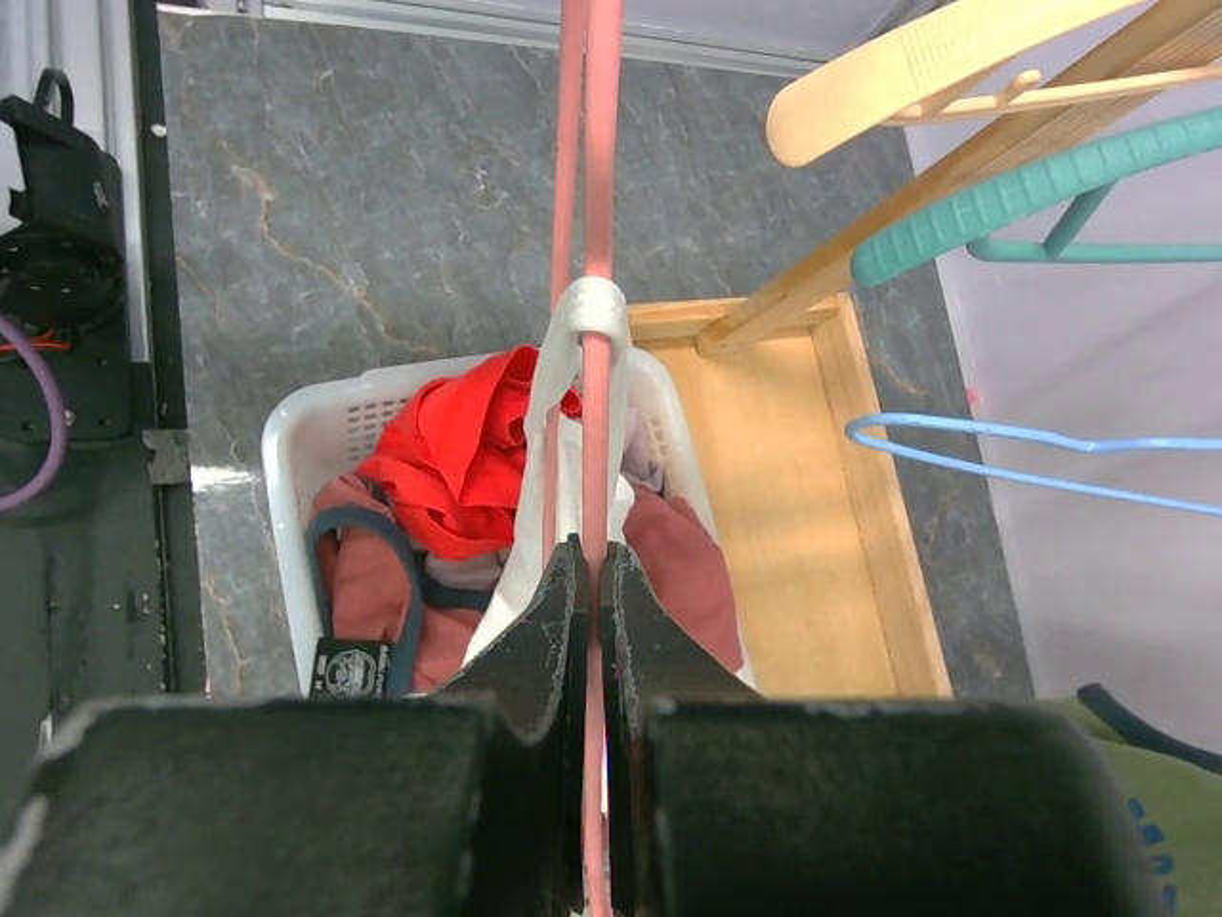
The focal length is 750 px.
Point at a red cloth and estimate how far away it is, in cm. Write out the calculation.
Location: (447, 459)
Edge pixels: (430, 553), (452, 378)
Apparent size = √((452 - 430)² + (553 - 378)²) = 176 px
True size ≈ 10.4 cm
Depth = focal length · true size / apparent size = 750 · 10.4 / 176 = 44.3 cm
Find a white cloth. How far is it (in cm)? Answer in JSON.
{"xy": [592, 304], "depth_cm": 11.2}
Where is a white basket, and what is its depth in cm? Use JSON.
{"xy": [325, 428], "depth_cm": 44.4}
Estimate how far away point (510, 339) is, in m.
0.59
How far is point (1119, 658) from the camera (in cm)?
65.5
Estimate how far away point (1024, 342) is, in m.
0.72
